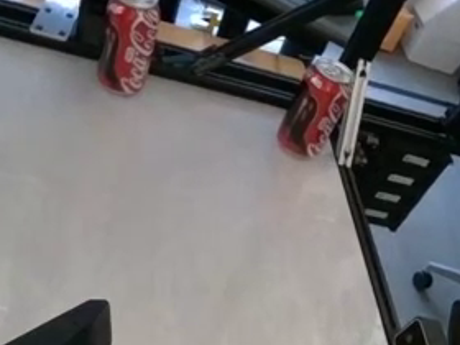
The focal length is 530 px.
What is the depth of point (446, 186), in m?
2.455
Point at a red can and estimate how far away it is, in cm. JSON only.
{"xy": [133, 17], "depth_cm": 62.2}
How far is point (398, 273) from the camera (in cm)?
192.1
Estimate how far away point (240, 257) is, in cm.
56.7
